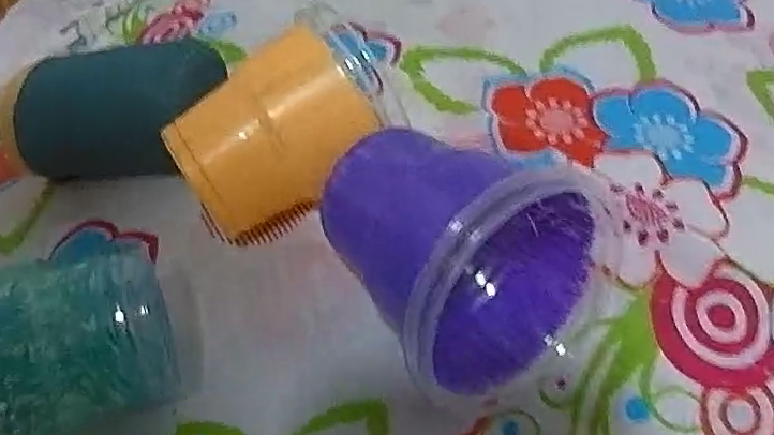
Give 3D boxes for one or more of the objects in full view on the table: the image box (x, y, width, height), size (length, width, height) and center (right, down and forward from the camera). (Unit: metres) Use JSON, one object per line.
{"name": "purple cup", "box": [322, 129, 295, 272], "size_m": [0.075, 0.073, 0.074], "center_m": [0.025, 0.005, 0.207]}

